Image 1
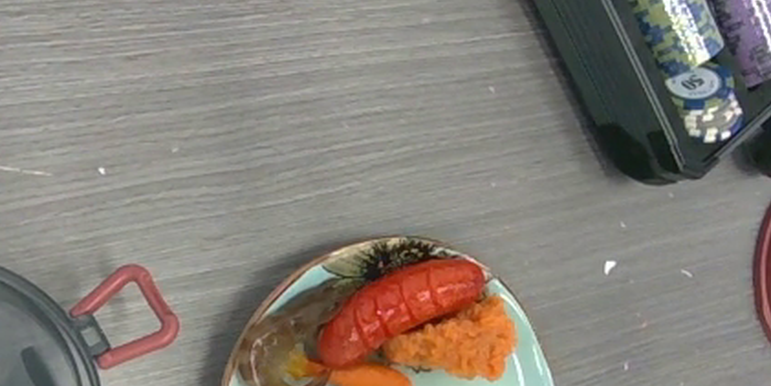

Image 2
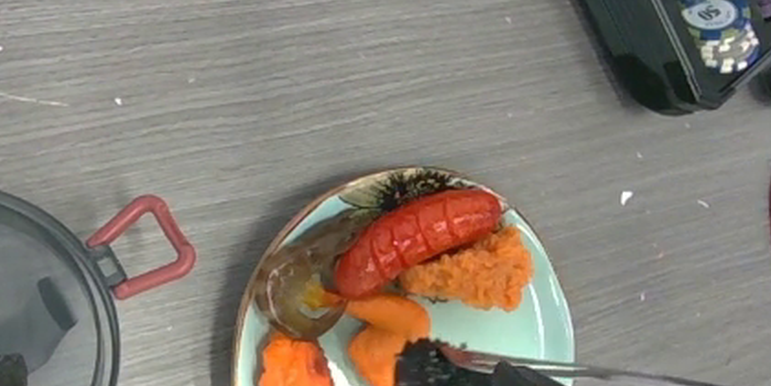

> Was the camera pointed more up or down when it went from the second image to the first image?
Up
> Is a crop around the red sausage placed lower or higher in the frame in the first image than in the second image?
Lower
